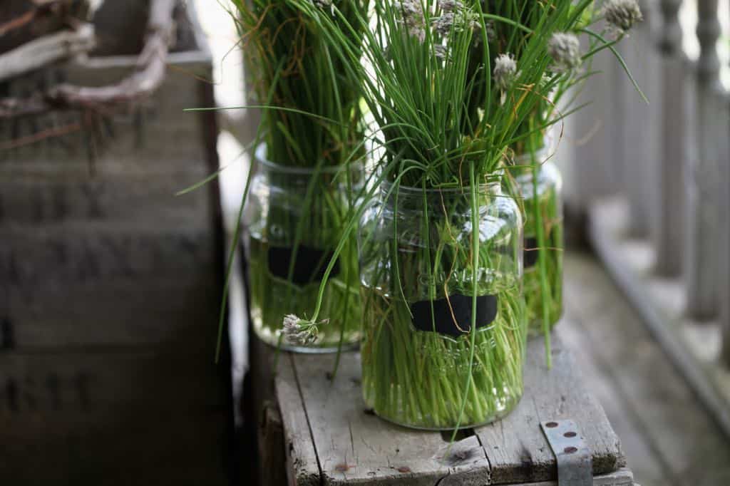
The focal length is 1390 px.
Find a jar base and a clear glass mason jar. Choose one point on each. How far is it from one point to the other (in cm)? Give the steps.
Jar base: pixel (462, 425), depth ≈ 100.7 cm
Clear glass mason jar: pixel (442, 306), depth ≈ 96.3 cm
Offset across the image ≈ 9.0 cm
Depth offset = 100.7 - 96.3 = 4.4 cm
Straight-line distance = √(offset across the image² + depth offset²) = √(9.0² + 4.4²) = 10.0 cm
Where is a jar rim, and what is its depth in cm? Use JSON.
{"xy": [447, 189], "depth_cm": 95.1}
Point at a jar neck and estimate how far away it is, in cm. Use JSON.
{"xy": [438, 195], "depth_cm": 95.4}
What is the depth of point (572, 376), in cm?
108.5
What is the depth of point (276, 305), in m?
1.140
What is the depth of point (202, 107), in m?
1.347
